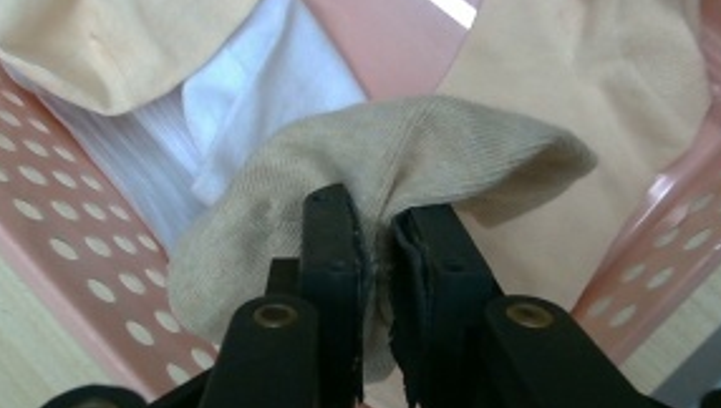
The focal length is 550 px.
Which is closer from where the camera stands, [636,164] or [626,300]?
[626,300]

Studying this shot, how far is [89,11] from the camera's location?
7.40 inches

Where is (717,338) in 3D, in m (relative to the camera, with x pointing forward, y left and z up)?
(0.126, -0.078, -0.030)

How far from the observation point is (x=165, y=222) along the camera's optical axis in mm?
192

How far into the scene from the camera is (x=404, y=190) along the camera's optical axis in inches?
4.03

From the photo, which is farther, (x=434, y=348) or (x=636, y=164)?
(x=636, y=164)

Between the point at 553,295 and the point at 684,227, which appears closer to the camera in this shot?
the point at 684,227

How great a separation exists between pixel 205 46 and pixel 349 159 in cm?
11.0

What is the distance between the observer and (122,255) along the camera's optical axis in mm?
161

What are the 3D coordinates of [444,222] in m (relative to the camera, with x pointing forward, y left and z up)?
(0.093, -0.014, -0.003)

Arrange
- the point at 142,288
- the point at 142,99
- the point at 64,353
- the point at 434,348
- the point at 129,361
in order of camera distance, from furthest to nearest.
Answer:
the point at 64,353 > the point at 142,99 > the point at 142,288 > the point at 129,361 > the point at 434,348

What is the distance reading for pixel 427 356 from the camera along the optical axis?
3.13 inches

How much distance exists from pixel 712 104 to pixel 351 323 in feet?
0.579

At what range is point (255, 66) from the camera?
0.603 feet

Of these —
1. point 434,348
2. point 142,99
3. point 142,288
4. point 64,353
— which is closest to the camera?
point 434,348

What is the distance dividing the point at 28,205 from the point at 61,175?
0.113 ft

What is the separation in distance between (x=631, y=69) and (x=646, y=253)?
0.062m

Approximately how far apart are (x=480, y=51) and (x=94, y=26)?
0.139m

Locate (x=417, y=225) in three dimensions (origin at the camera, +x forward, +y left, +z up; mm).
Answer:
(92, -9, -4)

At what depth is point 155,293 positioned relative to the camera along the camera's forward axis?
15.8cm

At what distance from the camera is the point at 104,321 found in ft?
0.420

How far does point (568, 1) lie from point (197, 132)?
0.449 feet

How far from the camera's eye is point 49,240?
0.136 meters
